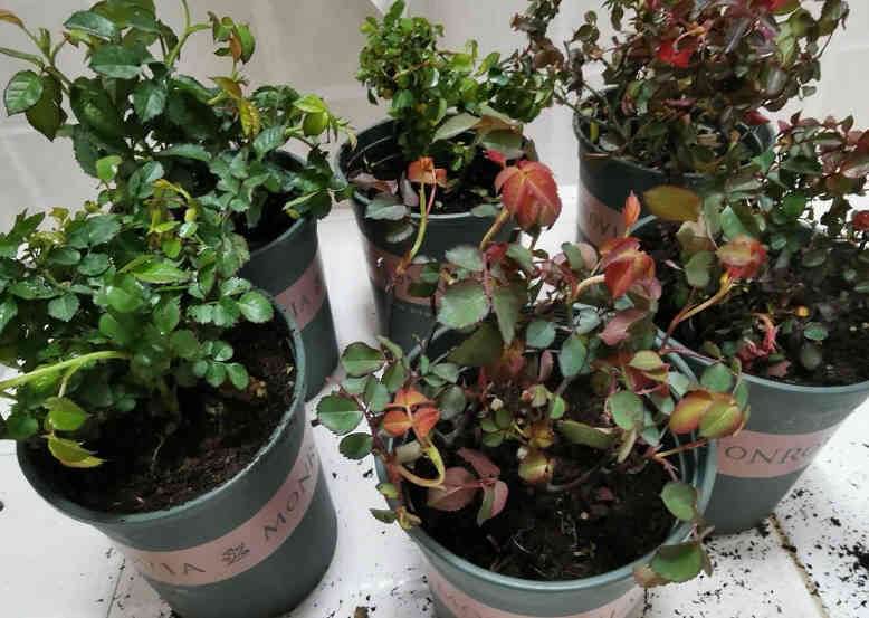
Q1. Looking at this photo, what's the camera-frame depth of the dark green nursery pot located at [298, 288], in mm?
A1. 535 mm

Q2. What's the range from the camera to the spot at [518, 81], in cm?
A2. 53.4 cm

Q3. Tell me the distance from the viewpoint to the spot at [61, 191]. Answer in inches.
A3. 27.7 in

